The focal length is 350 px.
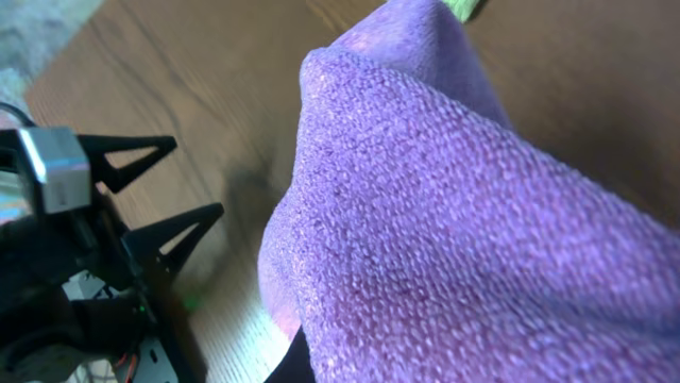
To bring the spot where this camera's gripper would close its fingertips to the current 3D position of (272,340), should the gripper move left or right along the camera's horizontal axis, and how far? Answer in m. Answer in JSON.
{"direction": "left", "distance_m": 0.066}

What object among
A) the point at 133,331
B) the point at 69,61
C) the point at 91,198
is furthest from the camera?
the point at 69,61

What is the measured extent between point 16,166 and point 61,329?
0.162 meters

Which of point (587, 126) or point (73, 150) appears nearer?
point (73, 150)

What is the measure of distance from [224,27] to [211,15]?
0.039 m

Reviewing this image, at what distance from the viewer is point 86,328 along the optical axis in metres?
0.328

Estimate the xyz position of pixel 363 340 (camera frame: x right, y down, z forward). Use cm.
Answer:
(0.5, 2.7, 6.1)

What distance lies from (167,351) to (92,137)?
0.767ft

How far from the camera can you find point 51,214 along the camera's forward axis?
230mm

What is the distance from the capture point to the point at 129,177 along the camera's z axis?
0.325 m

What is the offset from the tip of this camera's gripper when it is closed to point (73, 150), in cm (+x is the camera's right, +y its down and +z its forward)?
(-17.2, -6.1, 12.9)

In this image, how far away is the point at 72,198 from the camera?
8.96 inches

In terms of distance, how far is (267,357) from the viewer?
350 millimetres

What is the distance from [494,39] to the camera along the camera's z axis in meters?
0.346

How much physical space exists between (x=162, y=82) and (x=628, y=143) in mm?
566

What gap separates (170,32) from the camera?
534 millimetres

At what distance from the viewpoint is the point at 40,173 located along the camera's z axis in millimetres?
204

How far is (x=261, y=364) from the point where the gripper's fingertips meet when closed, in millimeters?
303

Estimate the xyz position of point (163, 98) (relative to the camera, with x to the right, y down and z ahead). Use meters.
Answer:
(-0.255, -0.134, 0.502)

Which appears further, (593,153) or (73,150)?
(593,153)

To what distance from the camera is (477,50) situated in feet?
1.149

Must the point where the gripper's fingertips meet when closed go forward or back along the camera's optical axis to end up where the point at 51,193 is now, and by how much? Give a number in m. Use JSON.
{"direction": "forward", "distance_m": 0.120}

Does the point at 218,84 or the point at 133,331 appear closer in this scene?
the point at 133,331

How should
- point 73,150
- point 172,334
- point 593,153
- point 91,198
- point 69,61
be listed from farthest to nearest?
point 69,61
point 172,334
point 593,153
point 91,198
point 73,150

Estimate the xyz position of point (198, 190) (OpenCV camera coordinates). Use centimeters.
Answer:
(-17.6, 0.1, 43.6)

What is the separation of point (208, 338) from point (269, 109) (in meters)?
0.275

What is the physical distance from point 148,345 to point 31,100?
56.3 centimetres
